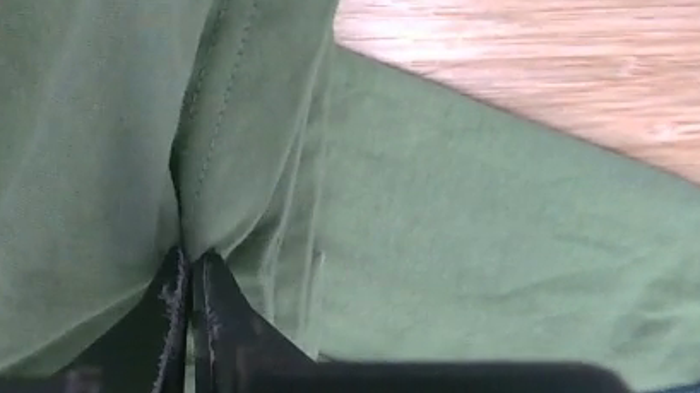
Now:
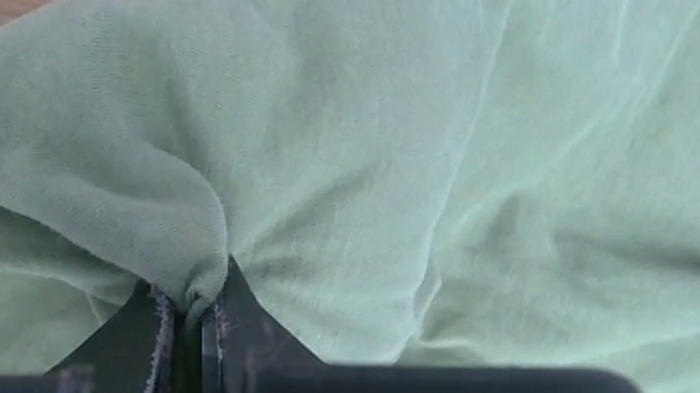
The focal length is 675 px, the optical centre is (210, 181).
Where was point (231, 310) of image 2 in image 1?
on the gripper
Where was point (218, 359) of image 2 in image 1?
on the gripper
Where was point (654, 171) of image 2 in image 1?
out of view
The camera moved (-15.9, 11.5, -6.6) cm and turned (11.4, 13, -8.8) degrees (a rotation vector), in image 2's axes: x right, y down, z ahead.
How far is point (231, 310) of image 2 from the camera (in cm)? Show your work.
Match in image 1: it moves with the camera, so can't triangulate
Depth ≈ 10.5 cm
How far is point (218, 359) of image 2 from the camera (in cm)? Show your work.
Match in image 1: it moves with the camera, so can't triangulate
Depth ≈ 8.6 cm
